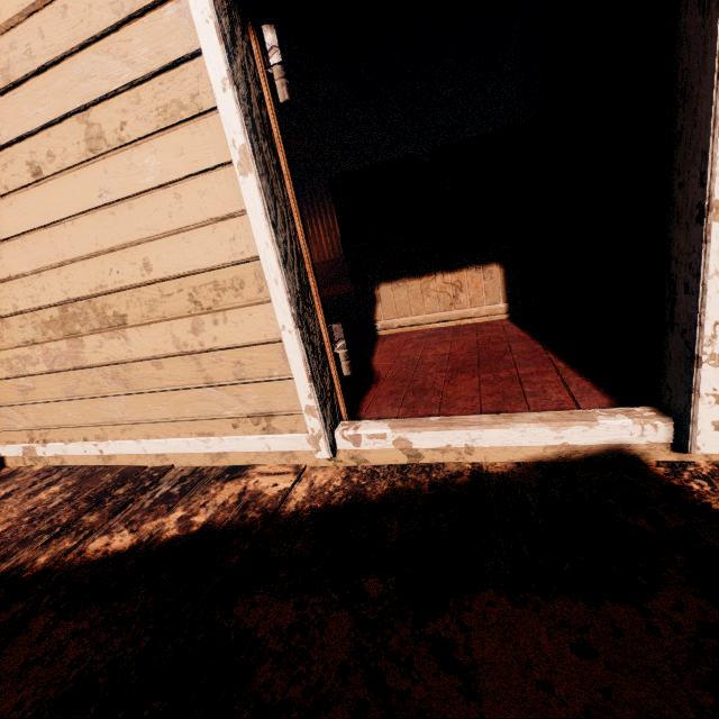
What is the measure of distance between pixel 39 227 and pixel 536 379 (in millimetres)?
3128

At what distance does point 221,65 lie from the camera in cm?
141

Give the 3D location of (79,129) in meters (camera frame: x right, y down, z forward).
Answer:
(-1.41, -1.16, 1.81)

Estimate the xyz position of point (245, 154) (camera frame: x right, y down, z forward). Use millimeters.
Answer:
(-475, -854, 1498)

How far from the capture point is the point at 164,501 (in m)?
2.08

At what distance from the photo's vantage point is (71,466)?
9.11ft

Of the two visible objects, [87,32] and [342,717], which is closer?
[342,717]

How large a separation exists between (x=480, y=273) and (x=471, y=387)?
1834 mm

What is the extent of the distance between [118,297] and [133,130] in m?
0.89

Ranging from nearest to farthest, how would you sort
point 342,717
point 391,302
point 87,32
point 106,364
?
point 342,717 < point 87,32 < point 106,364 < point 391,302

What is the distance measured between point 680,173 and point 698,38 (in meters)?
0.38

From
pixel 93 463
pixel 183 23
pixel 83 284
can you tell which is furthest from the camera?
pixel 93 463

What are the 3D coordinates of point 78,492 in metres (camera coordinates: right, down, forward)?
(-1.85, 0.87, 2.36)

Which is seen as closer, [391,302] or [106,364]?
[106,364]

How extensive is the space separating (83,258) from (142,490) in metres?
1.42

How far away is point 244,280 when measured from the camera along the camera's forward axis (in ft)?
6.02

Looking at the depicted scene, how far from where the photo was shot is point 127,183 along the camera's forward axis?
1.83 m

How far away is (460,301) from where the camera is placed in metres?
3.94

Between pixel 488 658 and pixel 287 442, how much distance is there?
4.60ft

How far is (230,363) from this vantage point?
6.69 ft

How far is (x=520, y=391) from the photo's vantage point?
2195 millimetres

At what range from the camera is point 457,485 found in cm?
167

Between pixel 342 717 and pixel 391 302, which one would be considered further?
pixel 391 302
